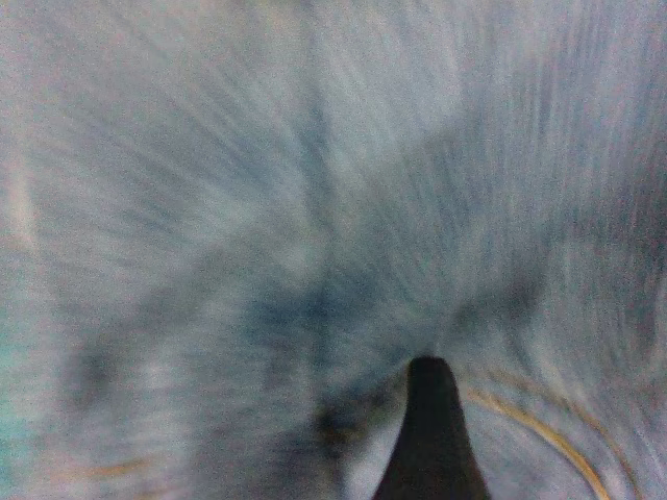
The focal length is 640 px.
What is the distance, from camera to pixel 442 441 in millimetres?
94

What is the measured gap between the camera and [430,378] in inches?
4.53

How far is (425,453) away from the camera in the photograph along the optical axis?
0.299ft

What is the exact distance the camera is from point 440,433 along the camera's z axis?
96mm

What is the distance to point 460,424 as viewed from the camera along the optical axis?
3.85 inches
